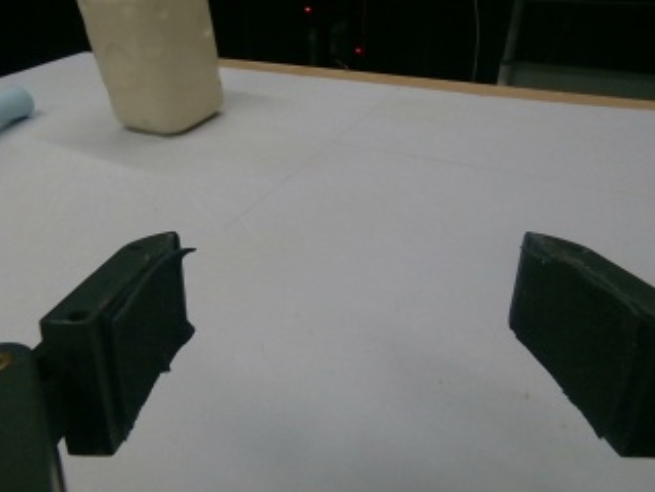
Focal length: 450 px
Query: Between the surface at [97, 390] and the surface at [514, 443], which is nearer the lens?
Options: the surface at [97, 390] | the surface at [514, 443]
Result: the surface at [97, 390]
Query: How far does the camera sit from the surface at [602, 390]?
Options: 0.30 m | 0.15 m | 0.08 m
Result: 0.08 m
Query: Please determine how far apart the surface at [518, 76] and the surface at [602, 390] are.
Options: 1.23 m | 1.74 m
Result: 1.74 m
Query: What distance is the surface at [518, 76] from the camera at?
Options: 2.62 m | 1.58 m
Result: 1.58 m
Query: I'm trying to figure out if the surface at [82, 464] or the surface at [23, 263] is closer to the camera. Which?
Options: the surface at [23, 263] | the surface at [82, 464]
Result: the surface at [82, 464]
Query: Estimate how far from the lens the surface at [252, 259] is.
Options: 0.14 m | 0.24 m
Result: 0.24 m
